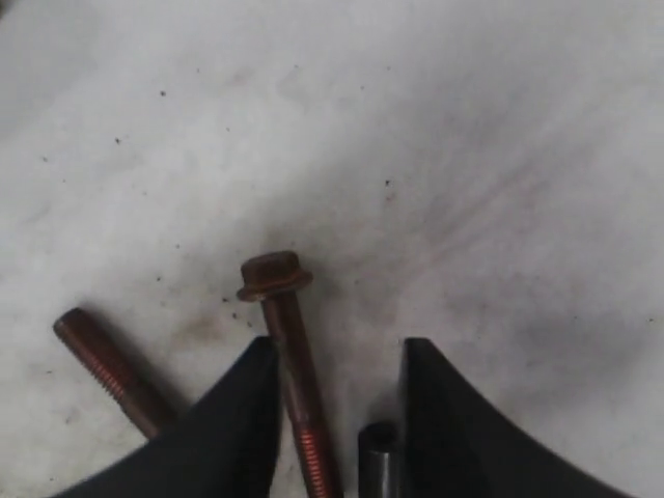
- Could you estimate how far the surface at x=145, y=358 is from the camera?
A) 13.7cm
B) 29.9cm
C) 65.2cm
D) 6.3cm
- A
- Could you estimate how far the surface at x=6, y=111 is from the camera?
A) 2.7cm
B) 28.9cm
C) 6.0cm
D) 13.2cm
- D
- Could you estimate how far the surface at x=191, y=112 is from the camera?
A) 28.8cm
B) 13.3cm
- B
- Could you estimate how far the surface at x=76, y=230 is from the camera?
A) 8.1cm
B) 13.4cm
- B
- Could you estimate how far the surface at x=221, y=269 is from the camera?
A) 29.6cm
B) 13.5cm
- B
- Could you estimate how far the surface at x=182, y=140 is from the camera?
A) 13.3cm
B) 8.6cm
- A
